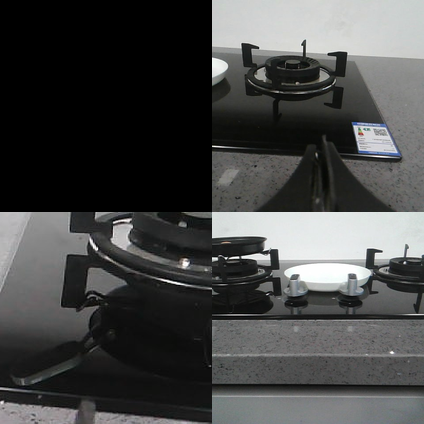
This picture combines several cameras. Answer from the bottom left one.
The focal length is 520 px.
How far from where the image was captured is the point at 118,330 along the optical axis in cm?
31.0

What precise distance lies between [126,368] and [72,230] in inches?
7.63

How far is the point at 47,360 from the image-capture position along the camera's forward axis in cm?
26.8

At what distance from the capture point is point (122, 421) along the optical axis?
0.235m

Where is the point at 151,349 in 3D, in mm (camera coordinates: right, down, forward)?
(26, 18, 294)

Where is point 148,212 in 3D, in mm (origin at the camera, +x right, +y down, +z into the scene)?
(34, -85, 428)

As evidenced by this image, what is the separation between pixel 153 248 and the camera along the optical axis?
0.417m

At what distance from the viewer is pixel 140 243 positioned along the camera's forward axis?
0.426 metres

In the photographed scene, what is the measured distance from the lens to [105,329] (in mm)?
309

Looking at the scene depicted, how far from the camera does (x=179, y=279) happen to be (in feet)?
1.248

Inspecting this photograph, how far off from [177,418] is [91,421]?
0.459ft

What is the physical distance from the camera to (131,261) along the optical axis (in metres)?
0.396

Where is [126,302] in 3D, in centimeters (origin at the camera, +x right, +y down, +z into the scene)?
(1.4, -1.1, 35.0)

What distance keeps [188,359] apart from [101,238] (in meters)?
0.171

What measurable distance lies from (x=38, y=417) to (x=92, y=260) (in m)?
0.212

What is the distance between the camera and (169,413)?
0.245 metres
